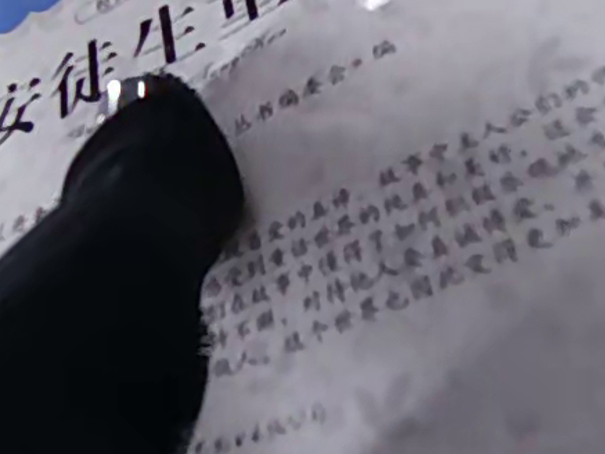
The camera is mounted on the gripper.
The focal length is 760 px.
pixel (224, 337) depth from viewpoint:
9.8cm
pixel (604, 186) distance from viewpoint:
8.5cm
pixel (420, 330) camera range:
8.8cm
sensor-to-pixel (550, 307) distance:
8.3cm
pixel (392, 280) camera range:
9.2cm
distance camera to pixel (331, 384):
9.0cm
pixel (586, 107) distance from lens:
9.0cm
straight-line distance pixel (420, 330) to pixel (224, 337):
2.6cm
